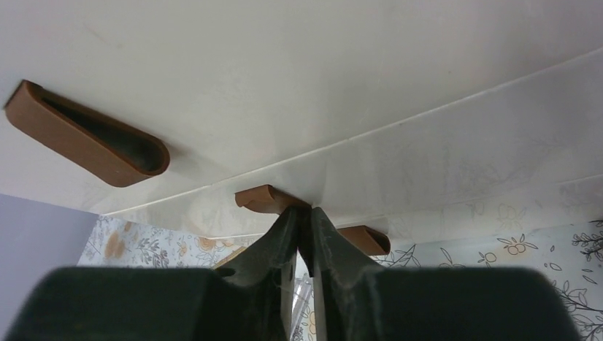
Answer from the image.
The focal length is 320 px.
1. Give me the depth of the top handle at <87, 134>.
Approximately 7.8 cm.
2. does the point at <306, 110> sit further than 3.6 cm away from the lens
Yes.
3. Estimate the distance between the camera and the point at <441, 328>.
Approximately 3.0 cm.
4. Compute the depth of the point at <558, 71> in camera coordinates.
Approximately 6.3 cm.
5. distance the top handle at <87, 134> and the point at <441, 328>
Approximately 8.6 cm.
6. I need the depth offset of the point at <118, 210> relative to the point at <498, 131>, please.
Approximately 9.1 cm.
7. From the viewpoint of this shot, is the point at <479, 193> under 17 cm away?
Yes.
